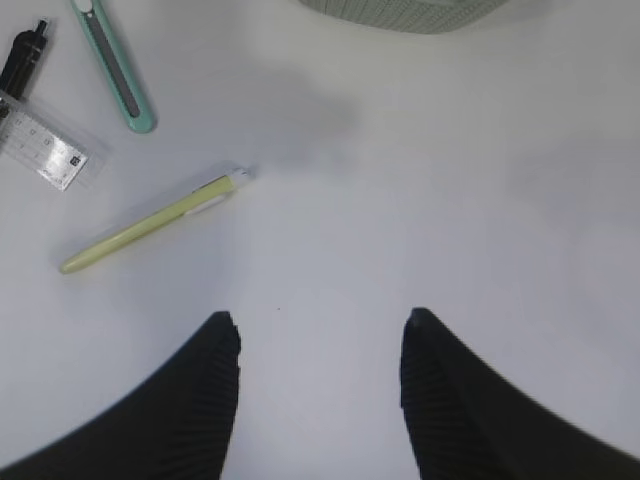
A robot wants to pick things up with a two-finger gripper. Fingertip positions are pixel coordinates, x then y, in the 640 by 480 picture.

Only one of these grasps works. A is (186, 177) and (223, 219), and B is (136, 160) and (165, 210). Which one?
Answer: A

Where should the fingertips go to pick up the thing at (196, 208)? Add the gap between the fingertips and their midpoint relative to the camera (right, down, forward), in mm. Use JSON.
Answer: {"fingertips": [[148, 197], [172, 242]], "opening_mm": 32, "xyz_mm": [-102, -1, 313]}

